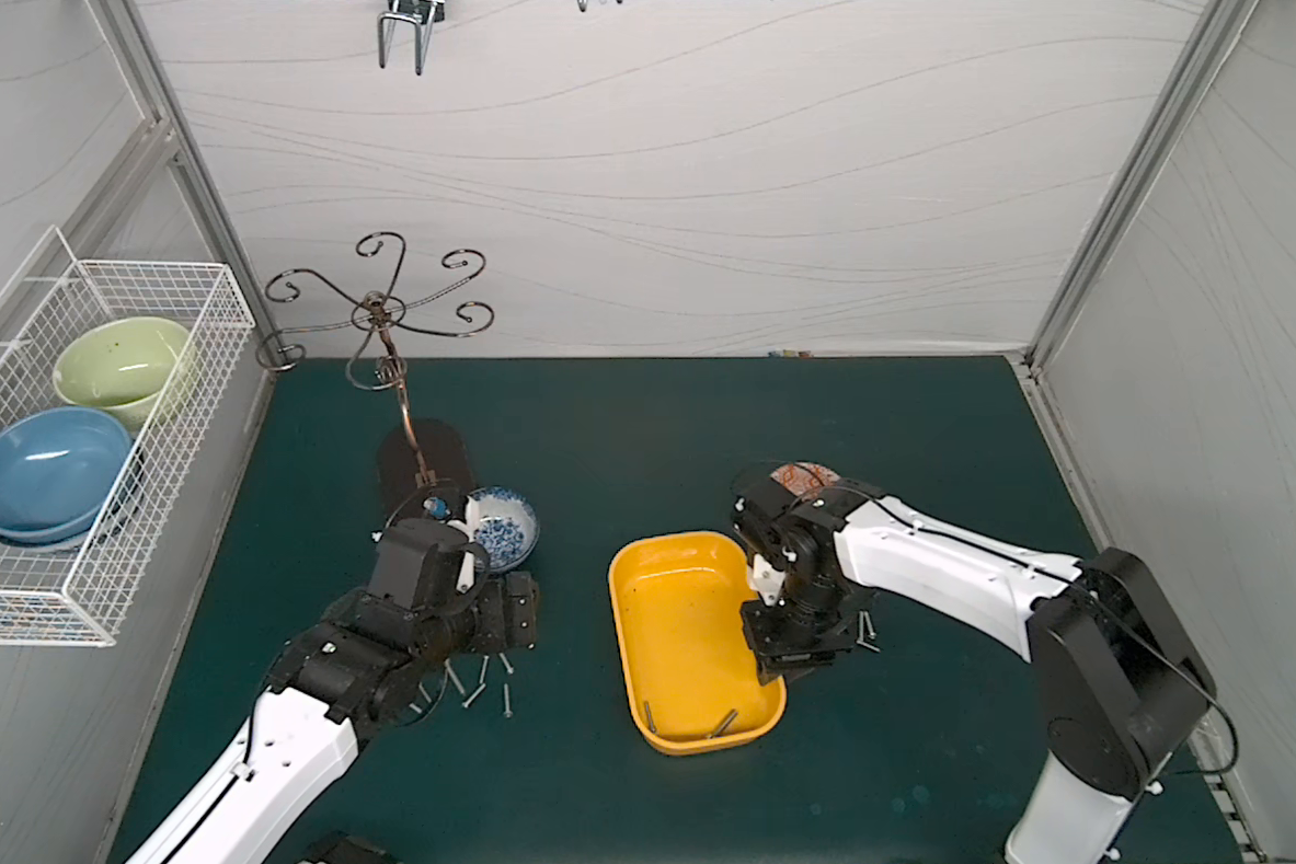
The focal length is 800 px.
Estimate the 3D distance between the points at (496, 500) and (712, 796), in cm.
42.8
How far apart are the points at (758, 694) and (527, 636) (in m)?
0.308
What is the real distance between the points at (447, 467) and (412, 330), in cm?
30.3
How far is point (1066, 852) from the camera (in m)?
0.599
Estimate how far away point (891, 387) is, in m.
1.205
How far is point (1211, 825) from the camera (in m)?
0.823
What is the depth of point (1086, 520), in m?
1.072
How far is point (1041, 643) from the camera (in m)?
0.483
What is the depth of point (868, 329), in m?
1.237
